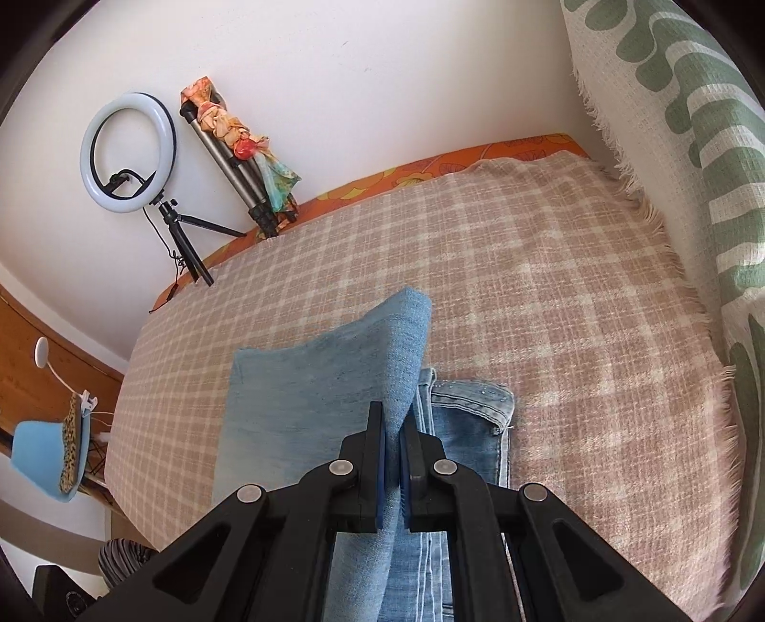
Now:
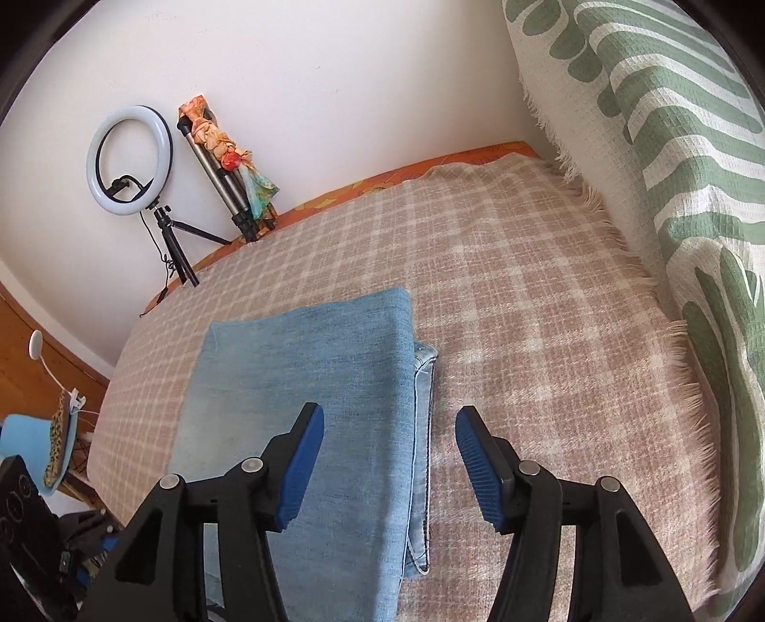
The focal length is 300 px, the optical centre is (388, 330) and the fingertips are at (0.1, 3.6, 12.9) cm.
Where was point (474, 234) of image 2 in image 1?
[539, 250]
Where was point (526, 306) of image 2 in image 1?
[599, 343]
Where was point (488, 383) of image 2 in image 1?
[565, 430]
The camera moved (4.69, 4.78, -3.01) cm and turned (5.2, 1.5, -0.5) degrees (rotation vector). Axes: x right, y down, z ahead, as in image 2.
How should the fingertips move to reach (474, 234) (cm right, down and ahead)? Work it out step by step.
Same point in image 1: (539, 250)
Lens distortion: too large to triangulate
Depth by eye ≈ 29.2 cm
Right of the camera ≈ 8.9 cm
Down from the camera ≈ -10.0 cm
From the fingertips = (right, down, depth) - fingertips = (8.9, -10.0, 29.2) - (0.1, 3.6, 12.9) = (8.8, -13.6, 16.3) cm
Between the fingers? no
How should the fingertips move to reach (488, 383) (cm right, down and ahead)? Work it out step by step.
Same point in image 1: (565, 430)
Lens distortion: too large to triangulate
Depth by eye ≈ 19.7 cm
Right of the camera ≈ 6.9 cm
Down from the camera ≈ 3.7 cm
From the fingertips = (right, down, depth) - fingertips = (6.9, 3.7, 19.7) - (0.1, 3.6, 12.9) = (6.8, 0.1, 6.8) cm
Between the fingers? no
